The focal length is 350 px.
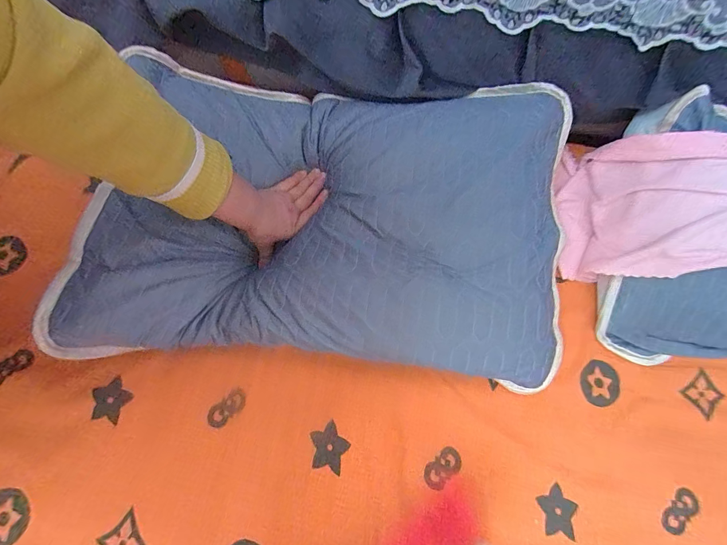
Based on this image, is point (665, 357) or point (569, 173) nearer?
point (665, 357)

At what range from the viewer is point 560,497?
0.423m

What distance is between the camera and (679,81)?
0.448 meters

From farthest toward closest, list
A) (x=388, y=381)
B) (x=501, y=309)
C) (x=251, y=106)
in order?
1. (x=251, y=106)
2. (x=388, y=381)
3. (x=501, y=309)

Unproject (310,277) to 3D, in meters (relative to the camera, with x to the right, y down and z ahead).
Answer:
(-0.068, 0.007, 0.452)

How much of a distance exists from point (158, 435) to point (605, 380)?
59.8 centimetres

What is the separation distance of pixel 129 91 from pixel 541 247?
462mm

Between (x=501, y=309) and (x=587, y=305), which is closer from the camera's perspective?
(x=501, y=309)

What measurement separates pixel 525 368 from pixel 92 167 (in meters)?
0.488

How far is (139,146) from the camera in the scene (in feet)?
1.020

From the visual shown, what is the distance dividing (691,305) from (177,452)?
700 mm

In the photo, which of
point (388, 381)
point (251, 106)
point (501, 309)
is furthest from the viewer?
point (251, 106)

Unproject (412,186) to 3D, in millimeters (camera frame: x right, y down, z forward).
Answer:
(67, -117, 473)

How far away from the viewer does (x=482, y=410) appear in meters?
0.454

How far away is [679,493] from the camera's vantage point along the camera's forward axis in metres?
0.425

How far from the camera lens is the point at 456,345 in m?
0.415

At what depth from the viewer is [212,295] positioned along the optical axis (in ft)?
1.563

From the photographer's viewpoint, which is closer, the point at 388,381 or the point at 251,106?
the point at 388,381

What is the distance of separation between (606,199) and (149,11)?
0.705 m

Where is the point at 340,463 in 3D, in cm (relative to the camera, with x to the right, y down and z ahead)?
(-2.8, 23.7, 43.2)

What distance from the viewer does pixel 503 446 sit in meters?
0.442

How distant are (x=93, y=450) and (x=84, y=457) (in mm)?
13

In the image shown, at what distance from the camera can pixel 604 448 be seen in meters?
0.445
